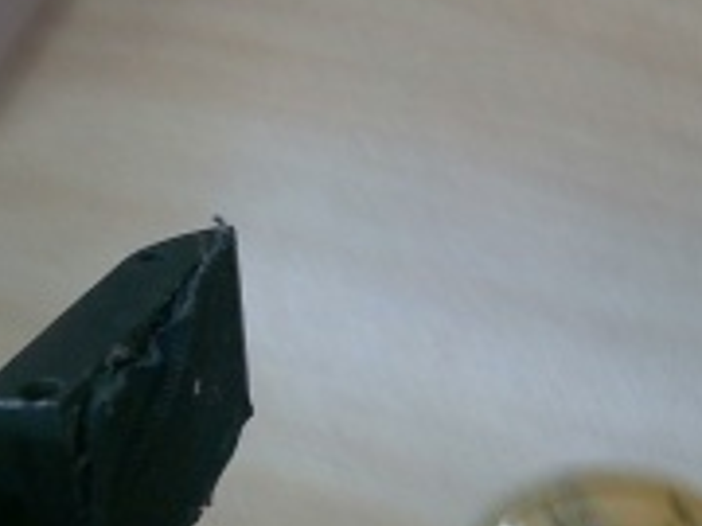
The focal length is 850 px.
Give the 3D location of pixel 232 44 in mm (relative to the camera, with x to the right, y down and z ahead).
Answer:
(-30, -58, 229)

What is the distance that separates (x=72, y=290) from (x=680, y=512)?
0.475 ft

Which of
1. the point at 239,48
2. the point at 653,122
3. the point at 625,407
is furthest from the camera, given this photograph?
the point at 239,48

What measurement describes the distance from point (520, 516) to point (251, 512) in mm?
56

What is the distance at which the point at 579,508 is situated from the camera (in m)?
0.174

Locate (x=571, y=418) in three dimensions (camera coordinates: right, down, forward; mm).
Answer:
(48, 34, 181)

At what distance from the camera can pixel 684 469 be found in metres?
0.174

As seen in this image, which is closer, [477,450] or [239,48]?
[477,450]

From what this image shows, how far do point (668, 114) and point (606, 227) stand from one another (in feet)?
0.118

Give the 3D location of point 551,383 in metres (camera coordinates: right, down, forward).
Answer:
(0.045, 0.027, 0.184)

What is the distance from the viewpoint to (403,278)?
198 mm

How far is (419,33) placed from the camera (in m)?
0.223

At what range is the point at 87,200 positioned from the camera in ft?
0.713

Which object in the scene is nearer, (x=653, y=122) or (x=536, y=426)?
(x=536, y=426)

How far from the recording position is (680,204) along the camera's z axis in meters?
0.195

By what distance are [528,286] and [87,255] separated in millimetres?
104

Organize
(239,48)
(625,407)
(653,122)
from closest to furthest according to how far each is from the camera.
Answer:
(625,407) < (653,122) < (239,48)

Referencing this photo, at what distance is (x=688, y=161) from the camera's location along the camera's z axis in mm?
198

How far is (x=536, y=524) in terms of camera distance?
0.573 ft

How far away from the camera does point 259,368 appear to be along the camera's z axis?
0.196 meters

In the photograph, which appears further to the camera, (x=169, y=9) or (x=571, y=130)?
(x=169, y=9)

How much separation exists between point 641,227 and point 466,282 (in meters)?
0.044

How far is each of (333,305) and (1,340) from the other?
7.5cm
